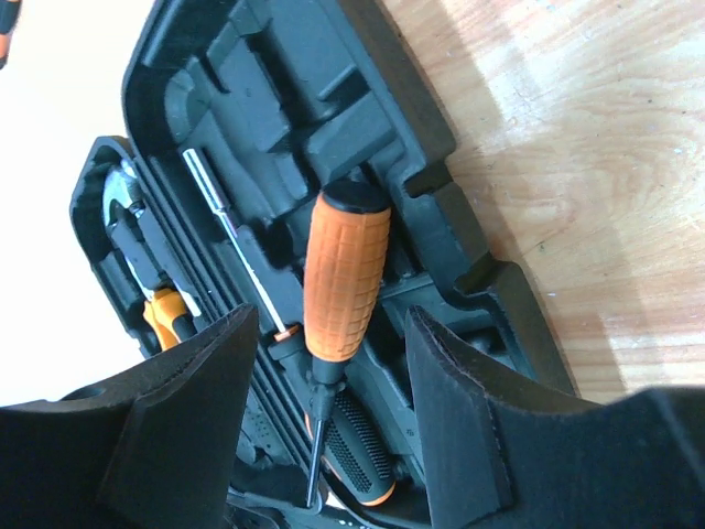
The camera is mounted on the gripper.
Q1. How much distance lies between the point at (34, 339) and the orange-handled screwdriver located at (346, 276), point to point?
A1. Just about 0.65 m.

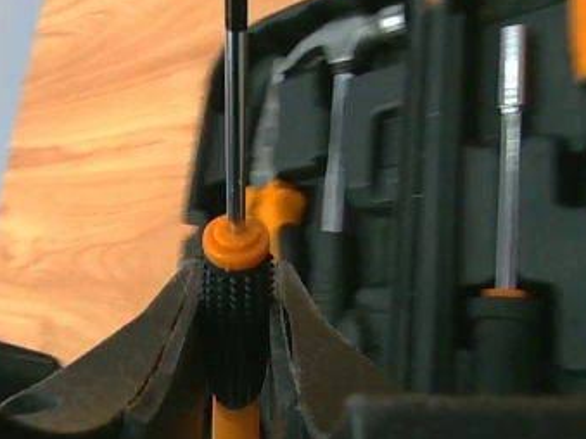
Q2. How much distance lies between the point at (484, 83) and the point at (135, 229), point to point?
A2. Just about 0.27 m.

